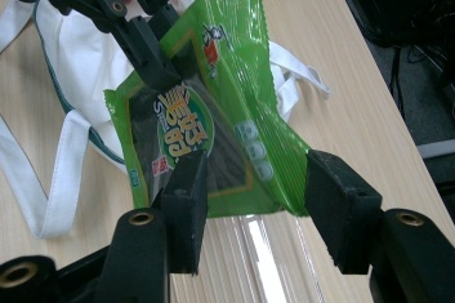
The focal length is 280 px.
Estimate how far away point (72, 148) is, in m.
0.250
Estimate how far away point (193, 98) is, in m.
0.152
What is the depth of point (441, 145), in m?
1.369
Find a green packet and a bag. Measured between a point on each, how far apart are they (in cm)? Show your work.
Green packet: pixel (215, 114), depth ≈ 14.2 cm
Bag: pixel (88, 63), depth ≈ 31.5 cm
Difference in the image plane ≈ 17.5 cm
Depth difference = 31.5 - 14.2 = 17.3 cm
Straight-line distance = √(difference in the image plane² + depth difference²) = √(17.5² + 17.3²) = 24.6 cm
